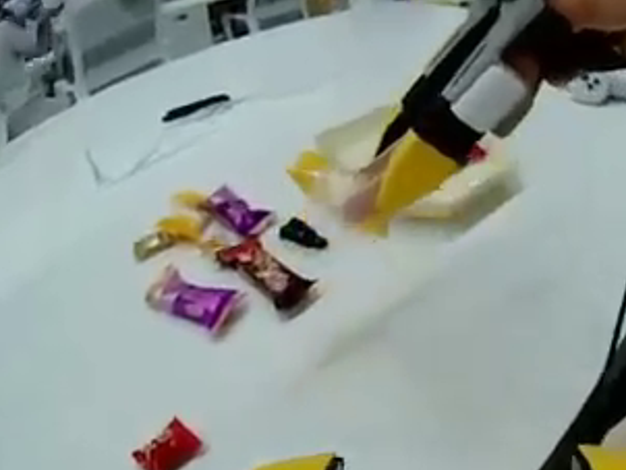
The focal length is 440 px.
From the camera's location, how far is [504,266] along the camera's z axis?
32.3 cm

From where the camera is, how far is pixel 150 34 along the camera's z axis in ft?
5.820

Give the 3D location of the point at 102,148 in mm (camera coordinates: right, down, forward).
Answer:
(-366, -142, 677)

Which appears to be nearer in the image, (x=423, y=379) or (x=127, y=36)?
(x=423, y=379)

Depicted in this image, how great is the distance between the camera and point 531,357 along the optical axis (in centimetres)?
25.3

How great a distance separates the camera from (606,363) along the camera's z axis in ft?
0.763

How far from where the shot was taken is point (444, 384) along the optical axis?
0.831 feet

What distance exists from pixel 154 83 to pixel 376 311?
2.819 feet

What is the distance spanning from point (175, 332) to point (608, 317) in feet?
1.076

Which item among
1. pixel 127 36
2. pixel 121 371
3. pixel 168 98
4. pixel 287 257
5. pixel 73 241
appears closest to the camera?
pixel 121 371

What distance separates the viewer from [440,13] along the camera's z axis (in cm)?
118.7

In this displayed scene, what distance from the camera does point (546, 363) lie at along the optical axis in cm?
24.6

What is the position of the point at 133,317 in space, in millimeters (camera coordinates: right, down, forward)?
(-157, 66, 351)

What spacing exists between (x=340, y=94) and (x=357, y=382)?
50.9 cm

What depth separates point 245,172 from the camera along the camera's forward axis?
51.0 cm

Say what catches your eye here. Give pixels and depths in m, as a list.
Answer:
- tray [471,189]: 0.370 m
- packet [332,183]: 0.244 m

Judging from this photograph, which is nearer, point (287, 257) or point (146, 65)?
point (287, 257)

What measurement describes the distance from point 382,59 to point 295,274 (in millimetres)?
622
